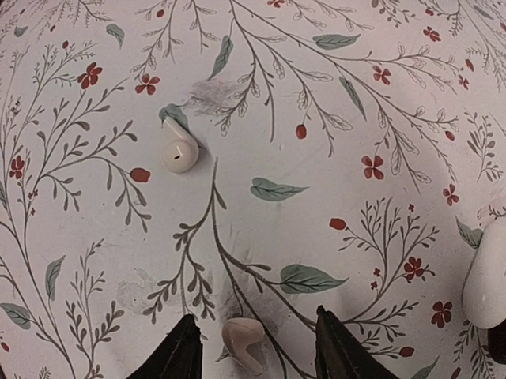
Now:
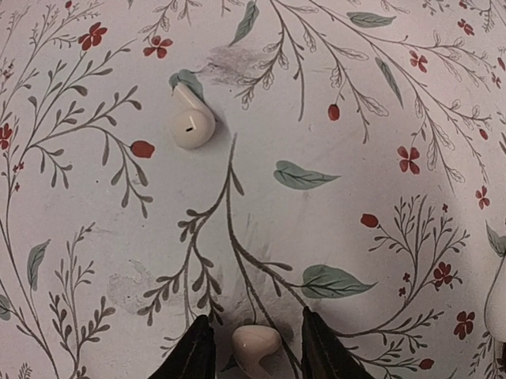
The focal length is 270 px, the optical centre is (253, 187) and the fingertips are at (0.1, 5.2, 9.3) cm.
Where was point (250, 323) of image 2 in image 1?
[238, 316]
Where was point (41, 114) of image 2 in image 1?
[50, 147]
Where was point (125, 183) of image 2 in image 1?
[127, 204]
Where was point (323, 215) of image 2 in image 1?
[295, 221]
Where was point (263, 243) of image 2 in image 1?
[245, 248]
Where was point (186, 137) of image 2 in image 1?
[175, 164]
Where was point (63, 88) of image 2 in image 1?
[68, 124]
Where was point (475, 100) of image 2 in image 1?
[440, 104]
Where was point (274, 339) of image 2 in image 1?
[258, 329]
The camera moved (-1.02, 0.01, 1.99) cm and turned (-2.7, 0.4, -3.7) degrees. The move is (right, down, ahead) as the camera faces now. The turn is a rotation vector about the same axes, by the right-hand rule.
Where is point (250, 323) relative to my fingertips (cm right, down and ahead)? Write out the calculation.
Same point in image 1: (238, 316)
Lens distortion: significant, but it mostly cancels in the depth
Without the rotation = (238, 316) rotated by (2.7, -0.4, 3.7) degrees = (229, 300)
Parallax in y = 300 − 323 = -23 px
Pixels from centre = 300 − 187 = 113 px
Depth = (focal length × move down − pixels from centre × move ahead) ÷ parallax = (270 × 0.01 − 113 × 1.99) ÷ (-23) = (2.7 − 224.87) ÷ (-23) = -222.17 ÷ (-23) = 9.7 cm
Right of the camera ≈ -0.1 cm
Down from the camera ≈ 5.3 cm
From the fingertips = (right, down, depth) − fingertips = (-0.1, 5.3, 9.7) − (0.1, 5.2, 9.3) = (-0.2, 0.1, 0.4) cm
Between the fingers? yes
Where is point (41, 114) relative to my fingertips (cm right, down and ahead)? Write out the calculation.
Same point in image 1: (50, 147)
Lens distortion: too large to triangulate
Depth by eye ≈ 10.8 cm
Right of the camera ≈ -11.2 cm
Down from the camera ≈ -3.9 cm
From the fingertips = (right, down, depth) − fingertips = (-11.2, -3.9, 10.8) − (0.1, 5.2, 9.3) = (-11.3, -9.1, 1.5) cm
Between the fingers? no
